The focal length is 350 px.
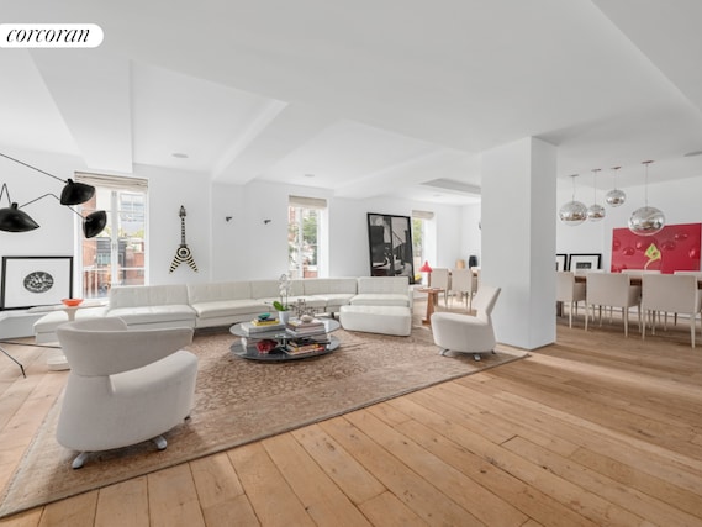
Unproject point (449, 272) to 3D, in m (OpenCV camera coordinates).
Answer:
(2.23, 0.19, 7.71)

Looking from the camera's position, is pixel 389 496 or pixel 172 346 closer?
pixel 389 496

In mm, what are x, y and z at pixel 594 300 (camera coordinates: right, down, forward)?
(3700, 562, 5126)

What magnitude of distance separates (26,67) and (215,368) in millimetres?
3007

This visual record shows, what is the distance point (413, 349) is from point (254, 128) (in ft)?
10.4

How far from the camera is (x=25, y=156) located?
5.14m

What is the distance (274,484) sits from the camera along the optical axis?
1746 mm

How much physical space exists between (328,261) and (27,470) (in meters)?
6.24

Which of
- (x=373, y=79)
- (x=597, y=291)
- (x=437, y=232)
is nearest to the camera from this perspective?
(x=373, y=79)

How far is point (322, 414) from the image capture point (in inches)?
97.5

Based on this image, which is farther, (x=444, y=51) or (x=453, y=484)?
(x=444, y=51)

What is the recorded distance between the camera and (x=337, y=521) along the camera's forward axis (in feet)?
4.87

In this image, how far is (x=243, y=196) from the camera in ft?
22.1

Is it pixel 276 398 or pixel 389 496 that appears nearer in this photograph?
pixel 389 496

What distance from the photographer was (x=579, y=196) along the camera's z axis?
24.5 ft

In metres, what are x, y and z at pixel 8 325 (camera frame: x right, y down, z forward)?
(-4.51, 0.81, 4.75)

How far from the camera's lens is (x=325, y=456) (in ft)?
6.49

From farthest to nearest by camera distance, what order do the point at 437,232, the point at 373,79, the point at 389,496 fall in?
1. the point at 437,232
2. the point at 373,79
3. the point at 389,496

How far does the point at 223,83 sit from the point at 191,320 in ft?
10.9

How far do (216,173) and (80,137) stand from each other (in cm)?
196

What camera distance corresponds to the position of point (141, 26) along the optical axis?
2126mm

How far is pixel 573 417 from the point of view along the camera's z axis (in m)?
2.38

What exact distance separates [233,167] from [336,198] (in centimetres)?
309
